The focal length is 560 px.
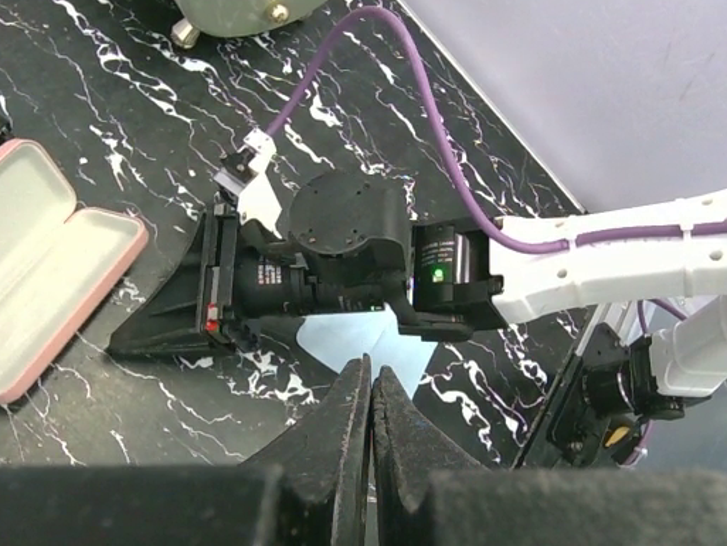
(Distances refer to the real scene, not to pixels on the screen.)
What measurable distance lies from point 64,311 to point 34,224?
79 millimetres

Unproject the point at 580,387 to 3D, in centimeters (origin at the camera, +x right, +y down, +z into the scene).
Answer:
(26.4, 14.0, 66.4)

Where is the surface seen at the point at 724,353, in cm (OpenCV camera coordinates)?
(31.4, 7.0, 47.0)

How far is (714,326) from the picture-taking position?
1.529 feet

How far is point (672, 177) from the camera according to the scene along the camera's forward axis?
0.750m

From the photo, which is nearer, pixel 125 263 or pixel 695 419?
pixel 125 263

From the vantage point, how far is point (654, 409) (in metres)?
0.580

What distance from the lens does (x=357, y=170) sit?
2.043 feet

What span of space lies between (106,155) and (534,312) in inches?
15.01

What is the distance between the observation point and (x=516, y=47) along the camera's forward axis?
75.8 centimetres

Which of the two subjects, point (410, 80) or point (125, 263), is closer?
point (125, 263)

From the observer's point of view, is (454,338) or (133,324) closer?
(454,338)

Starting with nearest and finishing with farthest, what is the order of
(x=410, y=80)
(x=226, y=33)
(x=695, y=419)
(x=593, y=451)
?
(x=226, y=33), (x=593, y=451), (x=410, y=80), (x=695, y=419)

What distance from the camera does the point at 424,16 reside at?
80.1cm

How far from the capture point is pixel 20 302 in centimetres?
41.8

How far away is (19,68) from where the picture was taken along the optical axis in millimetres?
480

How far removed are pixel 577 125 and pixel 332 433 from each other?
0.783 m

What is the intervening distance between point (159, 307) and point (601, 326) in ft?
1.847

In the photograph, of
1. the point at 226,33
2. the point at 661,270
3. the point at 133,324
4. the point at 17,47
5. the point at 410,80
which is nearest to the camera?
the point at 661,270

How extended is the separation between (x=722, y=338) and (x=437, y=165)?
36.2 cm

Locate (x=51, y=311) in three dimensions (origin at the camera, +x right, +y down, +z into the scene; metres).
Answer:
(-0.235, 0.029, 0.419)

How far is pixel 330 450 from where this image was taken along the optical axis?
85 millimetres

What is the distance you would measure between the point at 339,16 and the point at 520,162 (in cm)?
30.3
